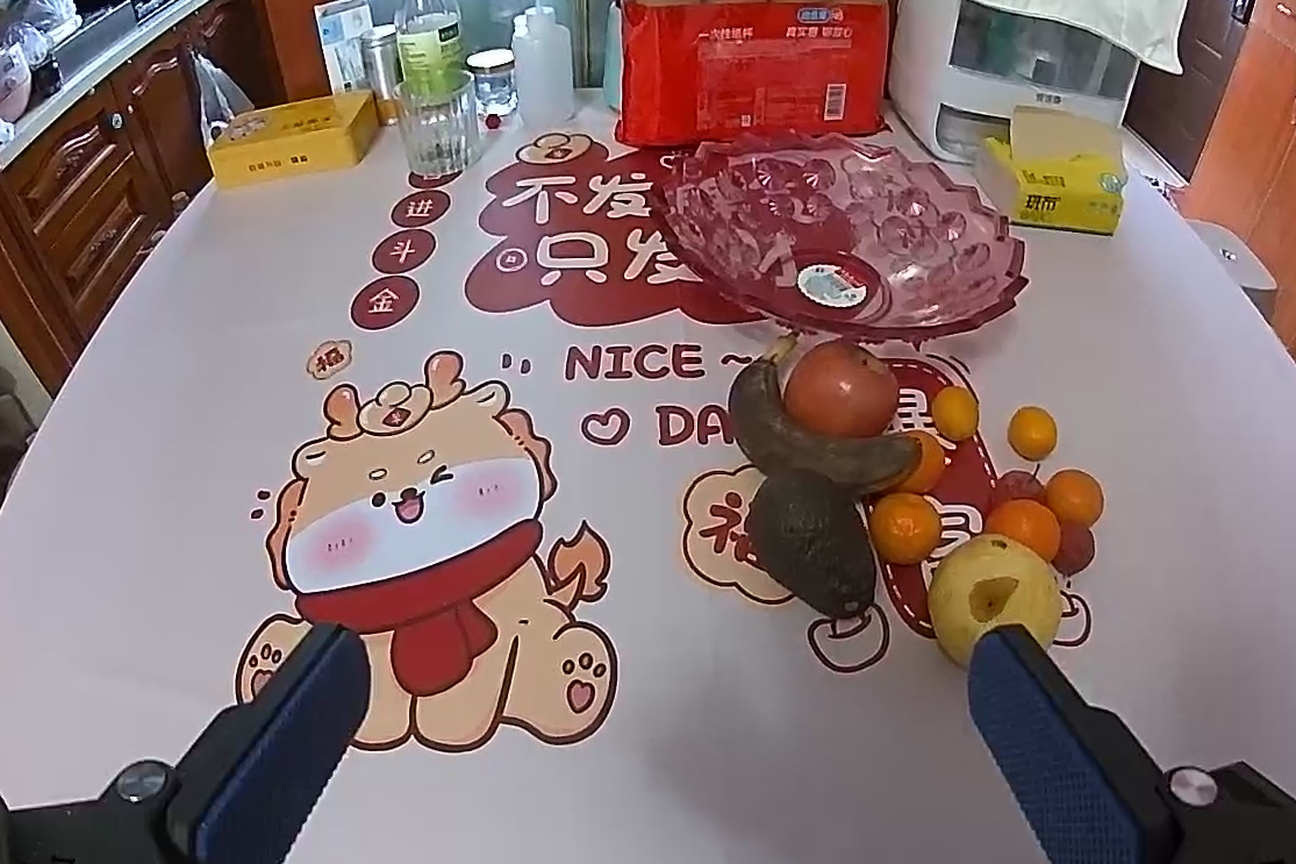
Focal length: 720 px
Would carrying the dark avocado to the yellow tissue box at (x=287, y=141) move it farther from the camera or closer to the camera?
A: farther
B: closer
A
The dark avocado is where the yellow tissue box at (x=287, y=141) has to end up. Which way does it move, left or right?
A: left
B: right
B
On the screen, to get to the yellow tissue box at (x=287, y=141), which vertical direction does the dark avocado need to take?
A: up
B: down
A
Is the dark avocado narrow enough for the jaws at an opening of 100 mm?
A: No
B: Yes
B
